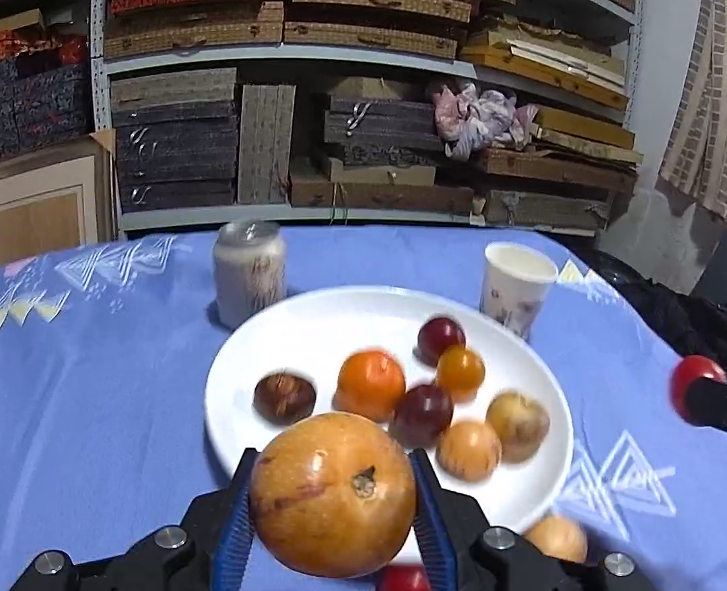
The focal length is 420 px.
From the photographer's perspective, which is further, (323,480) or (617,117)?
(617,117)

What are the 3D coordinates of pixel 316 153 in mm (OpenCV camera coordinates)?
(-154, -489, 1357)

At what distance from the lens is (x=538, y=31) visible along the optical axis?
1.211 metres

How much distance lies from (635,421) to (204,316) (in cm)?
41.6

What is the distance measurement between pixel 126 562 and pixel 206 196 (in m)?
1.320

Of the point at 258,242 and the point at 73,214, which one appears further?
the point at 73,214

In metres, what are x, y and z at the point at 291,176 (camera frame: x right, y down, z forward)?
(-0.228, -0.396, 1.313)

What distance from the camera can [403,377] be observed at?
273 mm

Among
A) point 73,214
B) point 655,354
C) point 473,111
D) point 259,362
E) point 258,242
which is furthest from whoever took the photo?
point 473,111

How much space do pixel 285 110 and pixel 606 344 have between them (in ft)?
3.637

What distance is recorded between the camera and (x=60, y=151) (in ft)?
3.071

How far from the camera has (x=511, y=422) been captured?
24.4cm

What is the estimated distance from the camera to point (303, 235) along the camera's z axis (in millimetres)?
532

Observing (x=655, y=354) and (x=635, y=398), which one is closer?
(x=635, y=398)

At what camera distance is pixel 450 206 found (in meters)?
1.393

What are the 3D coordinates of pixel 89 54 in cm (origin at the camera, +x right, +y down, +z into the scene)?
(-78.8, -77.6, 89.1)

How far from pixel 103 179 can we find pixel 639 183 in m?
1.937

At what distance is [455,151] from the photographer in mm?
1214

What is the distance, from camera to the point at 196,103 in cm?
108.1

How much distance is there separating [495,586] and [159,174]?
53.30 inches

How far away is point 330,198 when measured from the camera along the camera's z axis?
130.6 centimetres

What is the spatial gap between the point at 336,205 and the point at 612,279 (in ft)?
3.327

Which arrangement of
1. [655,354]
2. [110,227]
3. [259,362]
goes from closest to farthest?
[259,362] < [655,354] < [110,227]
